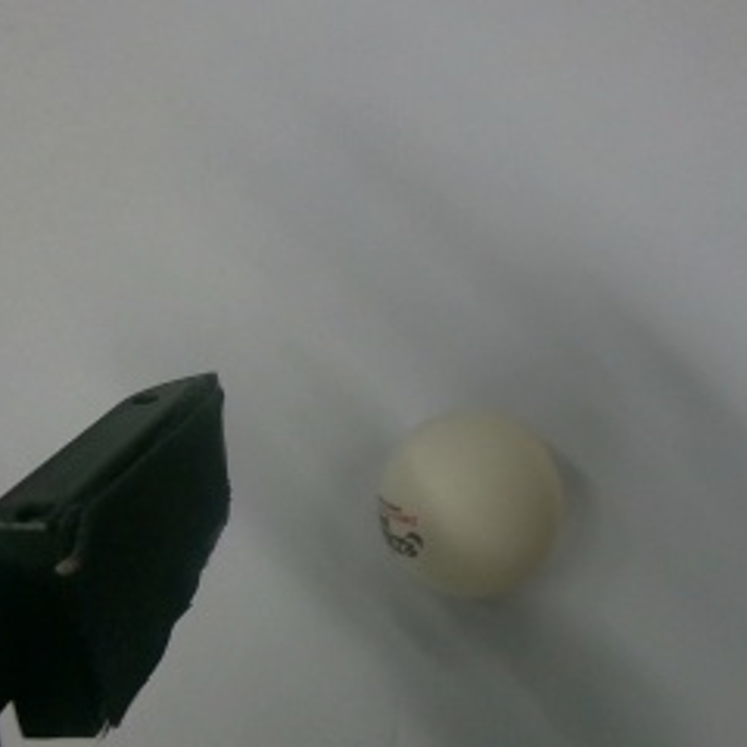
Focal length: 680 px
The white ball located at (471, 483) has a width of 37 mm.
